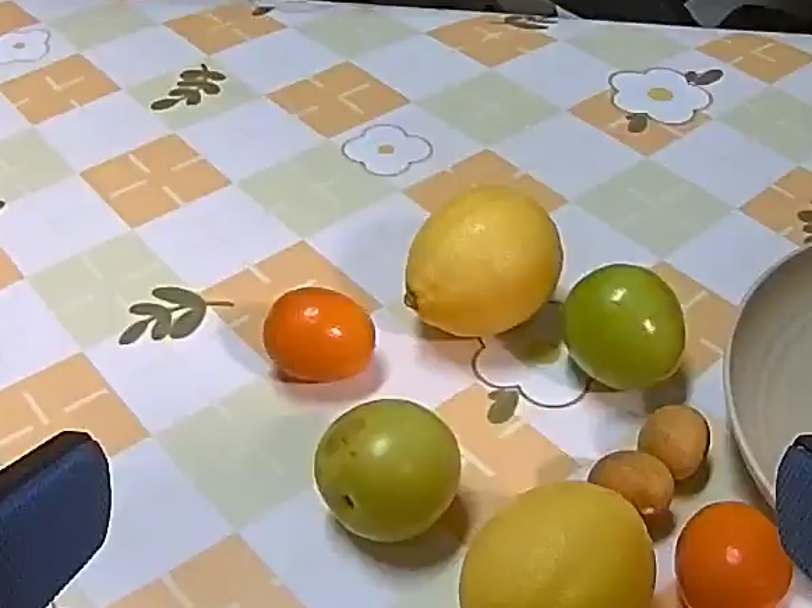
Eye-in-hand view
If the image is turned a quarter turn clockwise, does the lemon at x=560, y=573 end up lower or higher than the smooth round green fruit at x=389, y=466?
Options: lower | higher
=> lower
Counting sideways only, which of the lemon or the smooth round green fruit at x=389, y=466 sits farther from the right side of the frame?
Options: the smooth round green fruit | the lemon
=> the smooth round green fruit
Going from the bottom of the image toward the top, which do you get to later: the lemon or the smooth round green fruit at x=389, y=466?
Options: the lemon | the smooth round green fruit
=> the smooth round green fruit
